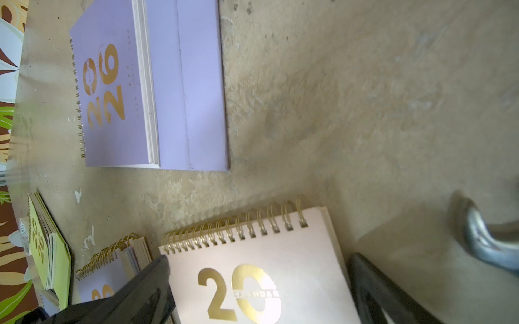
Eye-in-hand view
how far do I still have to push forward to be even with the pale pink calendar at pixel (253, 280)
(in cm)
0.7cm
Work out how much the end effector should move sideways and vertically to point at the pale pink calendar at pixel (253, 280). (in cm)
left: 0.4cm, down: 2.3cm
